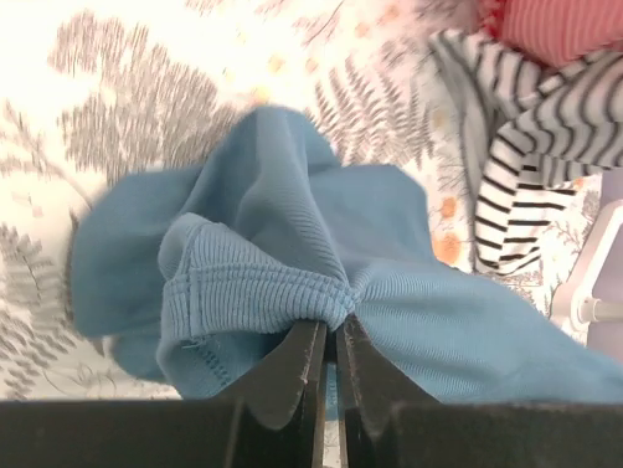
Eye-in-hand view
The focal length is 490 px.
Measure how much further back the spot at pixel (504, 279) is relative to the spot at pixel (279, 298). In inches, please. 14.7
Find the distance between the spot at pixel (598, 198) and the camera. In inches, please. 25.6
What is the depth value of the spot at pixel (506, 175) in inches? 17.7
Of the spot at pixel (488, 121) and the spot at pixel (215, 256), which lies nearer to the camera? spot at pixel (215, 256)
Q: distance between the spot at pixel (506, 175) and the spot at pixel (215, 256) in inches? 14.8
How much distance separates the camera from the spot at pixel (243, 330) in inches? 5.4
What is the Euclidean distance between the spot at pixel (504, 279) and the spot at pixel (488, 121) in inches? 6.8
